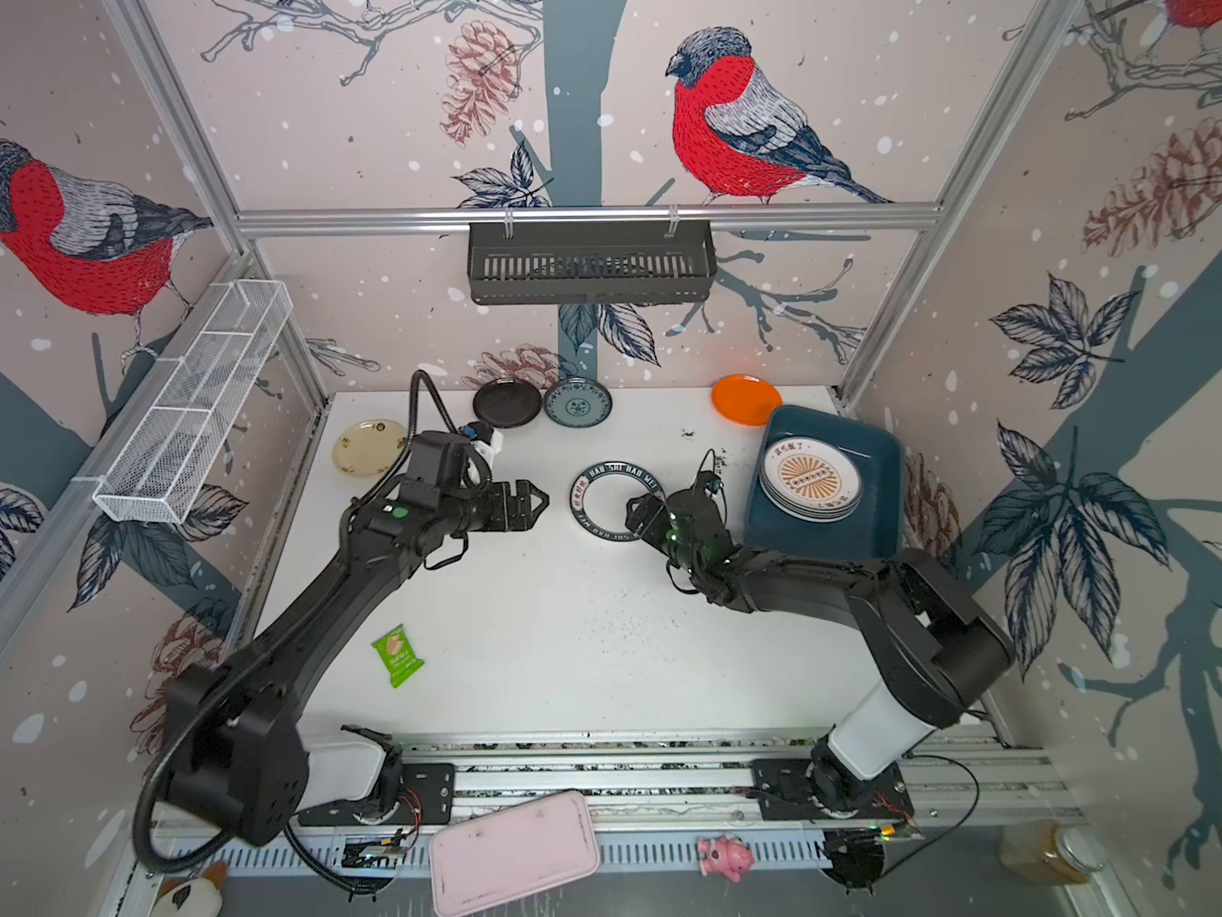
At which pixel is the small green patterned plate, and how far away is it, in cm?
(573, 400), 121.1 cm
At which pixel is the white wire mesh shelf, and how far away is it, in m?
(153, 477), 0.706 m
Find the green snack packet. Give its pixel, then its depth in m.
(394, 646), 0.861 m
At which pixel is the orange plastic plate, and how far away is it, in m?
(750, 400), 1.205 m
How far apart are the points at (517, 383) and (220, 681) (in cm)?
86.8
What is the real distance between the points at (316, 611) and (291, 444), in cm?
79.5
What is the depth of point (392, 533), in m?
0.566
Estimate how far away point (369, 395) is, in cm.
124.3
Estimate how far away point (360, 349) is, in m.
1.189
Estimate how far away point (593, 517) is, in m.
1.023
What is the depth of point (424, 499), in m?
0.627
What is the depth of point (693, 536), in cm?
73.8
